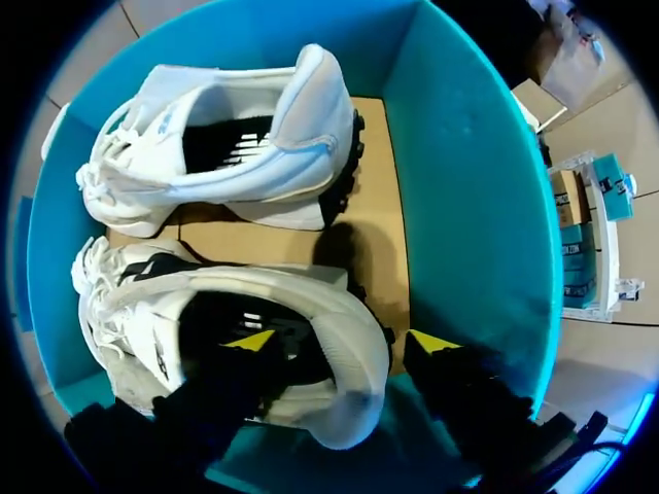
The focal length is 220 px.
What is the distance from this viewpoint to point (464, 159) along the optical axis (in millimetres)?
94

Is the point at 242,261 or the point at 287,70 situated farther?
the point at 242,261

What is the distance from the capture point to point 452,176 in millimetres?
108

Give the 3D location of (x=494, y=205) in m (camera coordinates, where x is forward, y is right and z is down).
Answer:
(0.079, 0.068, -0.022)

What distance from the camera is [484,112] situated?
0.228 feet

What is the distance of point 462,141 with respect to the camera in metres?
0.092

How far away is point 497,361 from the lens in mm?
73

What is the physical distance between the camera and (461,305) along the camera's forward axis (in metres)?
0.109

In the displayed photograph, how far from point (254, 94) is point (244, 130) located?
32mm

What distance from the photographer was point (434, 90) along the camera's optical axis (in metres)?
0.102

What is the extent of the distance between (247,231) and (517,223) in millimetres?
183

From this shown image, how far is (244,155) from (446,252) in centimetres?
15.1

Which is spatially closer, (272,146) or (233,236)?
(272,146)

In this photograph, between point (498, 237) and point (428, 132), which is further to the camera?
point (428, 132)

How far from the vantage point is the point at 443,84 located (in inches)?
3.60

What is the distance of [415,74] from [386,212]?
0.122 meters

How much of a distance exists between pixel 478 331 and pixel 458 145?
0.330 ft

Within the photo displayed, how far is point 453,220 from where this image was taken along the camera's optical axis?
114 mm

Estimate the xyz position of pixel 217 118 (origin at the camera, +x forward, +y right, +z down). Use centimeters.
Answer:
(12.1, -9.7, -10.3)

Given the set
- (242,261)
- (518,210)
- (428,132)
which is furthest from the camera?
(242,261)

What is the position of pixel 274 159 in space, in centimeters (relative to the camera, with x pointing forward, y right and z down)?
(8.1, -2.9, -3.9)

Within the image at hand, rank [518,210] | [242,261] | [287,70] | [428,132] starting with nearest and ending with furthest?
[518,210] → [287,70] → [428,132] → [242,261]

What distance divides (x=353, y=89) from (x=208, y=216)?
190 millimetres
